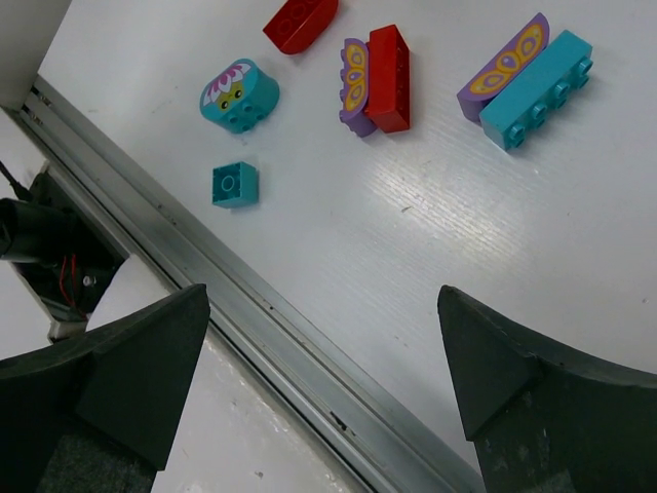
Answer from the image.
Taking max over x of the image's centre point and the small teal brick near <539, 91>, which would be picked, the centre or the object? the object
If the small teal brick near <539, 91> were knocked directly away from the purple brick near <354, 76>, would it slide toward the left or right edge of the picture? right
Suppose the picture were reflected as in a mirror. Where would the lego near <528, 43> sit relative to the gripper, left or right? left
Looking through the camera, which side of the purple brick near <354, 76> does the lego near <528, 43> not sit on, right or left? left
